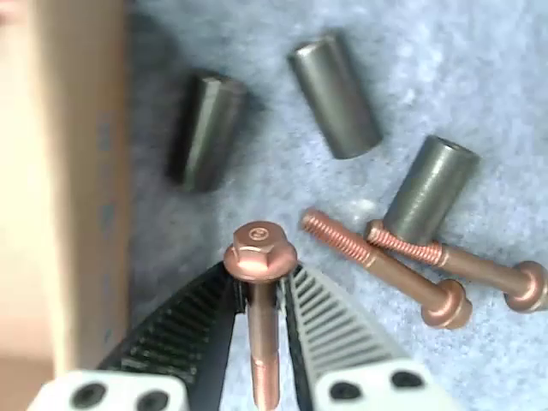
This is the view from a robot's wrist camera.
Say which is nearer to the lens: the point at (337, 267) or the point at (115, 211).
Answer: point at (115, 211)
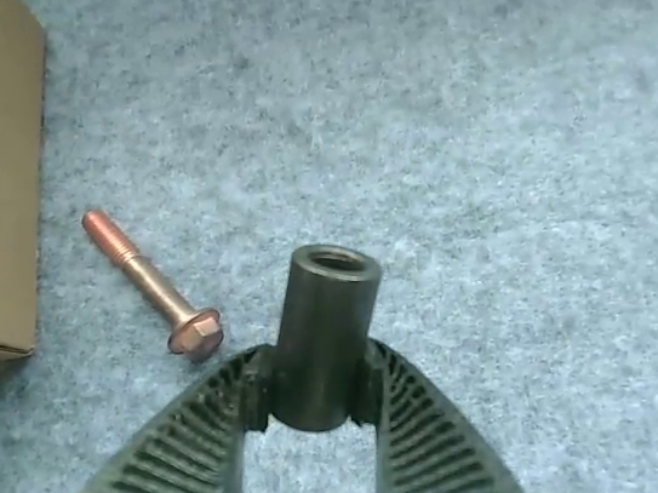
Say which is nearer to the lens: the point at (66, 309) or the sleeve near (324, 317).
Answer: sleeve near (324, 317)
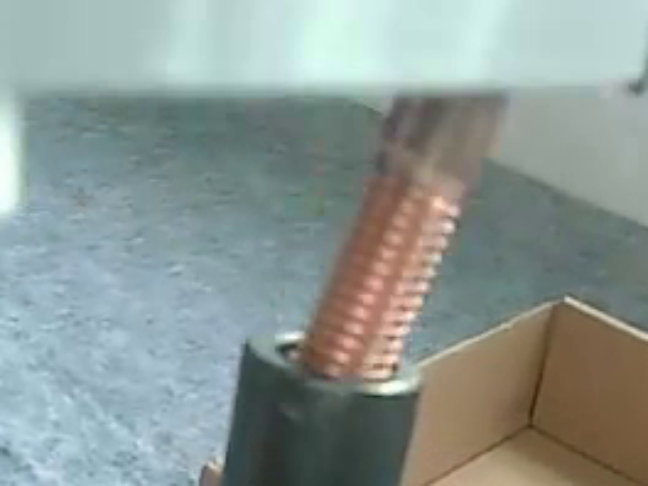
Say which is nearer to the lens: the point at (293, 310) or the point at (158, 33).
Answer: point at (158, 33)
